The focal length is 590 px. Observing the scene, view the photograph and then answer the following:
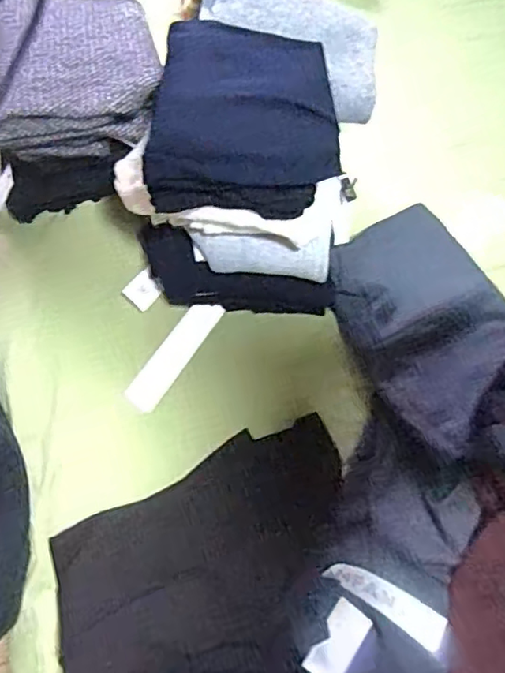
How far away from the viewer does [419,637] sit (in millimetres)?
802

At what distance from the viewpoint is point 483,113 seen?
1078 mm

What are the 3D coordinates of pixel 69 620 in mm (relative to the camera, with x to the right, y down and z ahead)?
(-222, 333, 750)

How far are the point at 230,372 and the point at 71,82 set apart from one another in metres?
0.480

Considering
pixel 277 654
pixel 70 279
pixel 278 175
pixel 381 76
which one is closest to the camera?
pixel 278 175

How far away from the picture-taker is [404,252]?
3.106 ft

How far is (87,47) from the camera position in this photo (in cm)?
75.4

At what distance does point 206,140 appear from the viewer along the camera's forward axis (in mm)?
684

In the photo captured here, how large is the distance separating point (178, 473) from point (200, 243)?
325mm

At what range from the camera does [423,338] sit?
2.936 feet

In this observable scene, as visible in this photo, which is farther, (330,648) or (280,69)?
(330,648)

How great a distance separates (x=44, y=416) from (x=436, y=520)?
549 mm

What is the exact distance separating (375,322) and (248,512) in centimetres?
32.1

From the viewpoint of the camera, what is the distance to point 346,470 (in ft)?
2.964

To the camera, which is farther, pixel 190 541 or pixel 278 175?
pixel 190 541

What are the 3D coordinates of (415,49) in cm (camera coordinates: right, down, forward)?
(30.7, -54.1, 108.0)

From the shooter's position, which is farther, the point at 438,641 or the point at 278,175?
the point at 438,641

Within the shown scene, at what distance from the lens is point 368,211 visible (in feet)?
3.377

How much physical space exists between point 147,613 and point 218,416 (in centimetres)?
26.4

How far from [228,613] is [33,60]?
0.751m

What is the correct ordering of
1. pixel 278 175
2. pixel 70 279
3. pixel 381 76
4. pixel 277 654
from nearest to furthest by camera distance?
pixel 278 175 < pixel 277 654 < pixel 70 279 < pixel 381 76

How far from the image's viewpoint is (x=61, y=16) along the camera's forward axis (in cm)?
77.4

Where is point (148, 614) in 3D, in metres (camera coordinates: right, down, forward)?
(-0.129, 0.324, 0.761)
